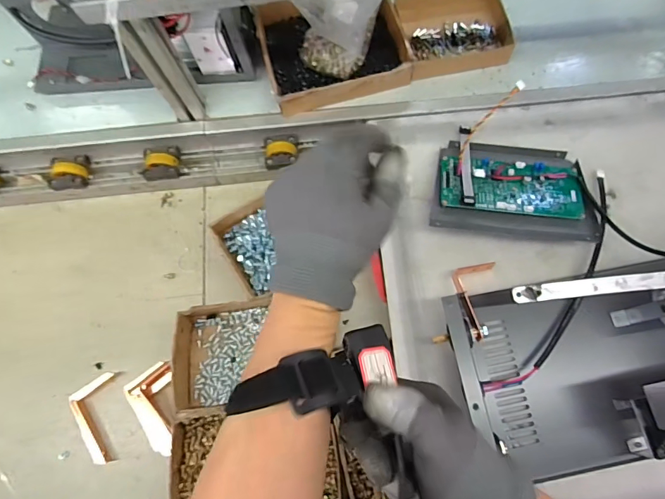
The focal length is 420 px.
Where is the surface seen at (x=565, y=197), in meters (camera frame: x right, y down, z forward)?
(0.335, -0.075, 0.576)

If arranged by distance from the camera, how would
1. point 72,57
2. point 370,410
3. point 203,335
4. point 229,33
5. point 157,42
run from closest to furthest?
point 370,410 → point 157,42 → point 229,33 → point 203,335 → point 72,57

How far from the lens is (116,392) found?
26.00 inches

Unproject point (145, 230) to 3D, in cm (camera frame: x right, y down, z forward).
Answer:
(-31.0, -3.2, 73.4)

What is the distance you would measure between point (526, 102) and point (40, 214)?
83.8 centimetres

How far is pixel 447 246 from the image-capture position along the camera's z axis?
1.935ft

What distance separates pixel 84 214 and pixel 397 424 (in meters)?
0.700

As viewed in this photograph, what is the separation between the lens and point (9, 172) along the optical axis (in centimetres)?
74.6

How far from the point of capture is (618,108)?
0.651 meters

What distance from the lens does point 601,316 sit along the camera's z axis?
56.5 centimetres

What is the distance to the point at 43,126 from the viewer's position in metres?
0.730

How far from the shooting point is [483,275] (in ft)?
1.920

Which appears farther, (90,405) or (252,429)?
(90,405)

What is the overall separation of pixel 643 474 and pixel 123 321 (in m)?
0.769

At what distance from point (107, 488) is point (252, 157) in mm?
535

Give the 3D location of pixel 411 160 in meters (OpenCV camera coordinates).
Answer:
(0.124, -0.137, 0.639)

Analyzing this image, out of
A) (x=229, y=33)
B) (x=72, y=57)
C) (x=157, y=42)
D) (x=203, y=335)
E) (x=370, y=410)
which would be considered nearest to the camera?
(x=370, y=410)

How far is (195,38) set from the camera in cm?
62.7

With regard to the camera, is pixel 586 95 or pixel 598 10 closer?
pixel 586 95

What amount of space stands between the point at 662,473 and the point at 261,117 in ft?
2.449

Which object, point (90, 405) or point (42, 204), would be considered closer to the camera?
point (90, 405)

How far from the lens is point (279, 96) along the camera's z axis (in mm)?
627

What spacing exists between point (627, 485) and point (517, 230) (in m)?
0.351
